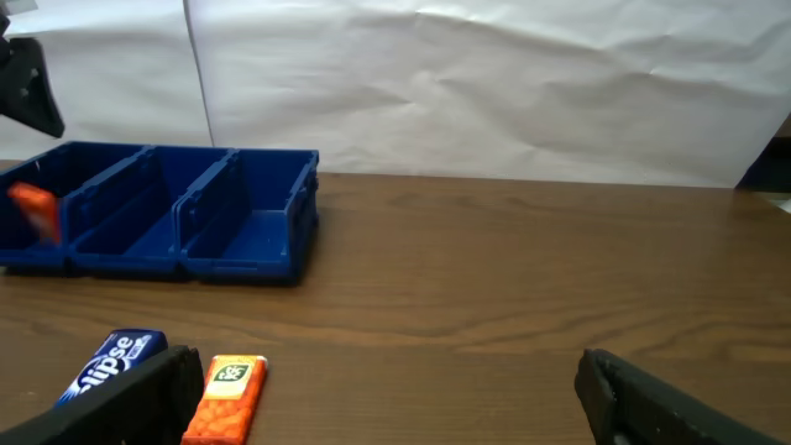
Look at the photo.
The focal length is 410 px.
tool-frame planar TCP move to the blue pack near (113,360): 190 millimeters left; 132 millimeters down.
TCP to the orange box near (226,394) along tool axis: 102 millimeters.
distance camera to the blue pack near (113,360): 268 millimeters.
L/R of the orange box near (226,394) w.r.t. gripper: Left.
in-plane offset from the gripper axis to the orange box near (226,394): 110 millimeters left; 145 millimeters down.
